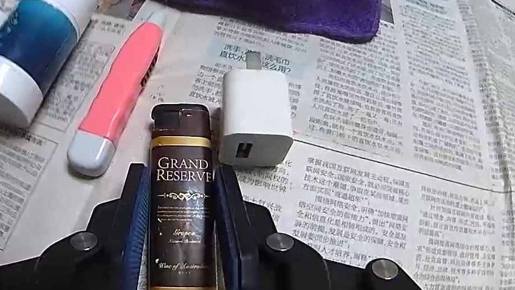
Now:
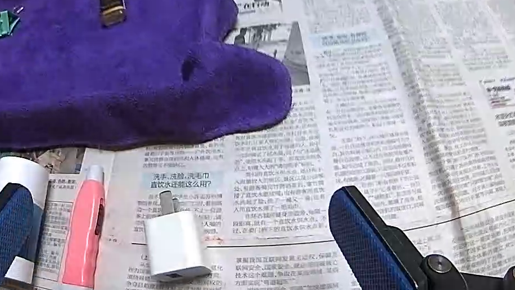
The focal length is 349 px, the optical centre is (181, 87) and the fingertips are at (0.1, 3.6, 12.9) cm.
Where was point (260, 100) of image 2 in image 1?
[351, 15]
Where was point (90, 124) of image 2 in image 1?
out of view
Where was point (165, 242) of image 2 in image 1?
[253, 97]
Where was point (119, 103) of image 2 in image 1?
out of view
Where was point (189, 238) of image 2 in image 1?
[282, 101]
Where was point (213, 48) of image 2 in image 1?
out of view
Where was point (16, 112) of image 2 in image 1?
out of view
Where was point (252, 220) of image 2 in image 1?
[330, 121]
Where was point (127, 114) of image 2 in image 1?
out of view
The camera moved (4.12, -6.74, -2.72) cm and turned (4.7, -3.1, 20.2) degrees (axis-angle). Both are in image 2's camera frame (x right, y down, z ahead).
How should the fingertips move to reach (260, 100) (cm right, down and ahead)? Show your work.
Match in image 1: (351, 15)
Lens distortion: too large to triangulate
Depth by eye ≈ 20.2 cm
Right of the camera = (x - centre x) * depth / focal length = (260 - 181) * 20.2 / 349 = 4.6 cm
Down from the camera = (y - centre y) * depth / focal length = (100 - 87) * 20.2 / 349 = 0.8 cm
Offset = (right, down, depth) - fingertips = (4.6, 0.8, 20.2) - (0.1, 3.6, 12.9) = (4.5, -2.8, 7.3) cm
Would closing now pinch that exact spot? no
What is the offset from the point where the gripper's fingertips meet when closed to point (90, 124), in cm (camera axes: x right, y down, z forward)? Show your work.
Match in image 1: out of view, so can't triangulate
Depth by eye ≈ 20.9 cm
Right of the camera ≈ -5.6 cm
Down from the camera ≈ 2.2 cm
Offset = (right, down, depth) - fingertips = (-5.6, 2.2, 20.9) - (0.1, 3.6, 12.9) = (-5.7, -1.4, 8.0) cm
Would closing now pinch that exact spot? no
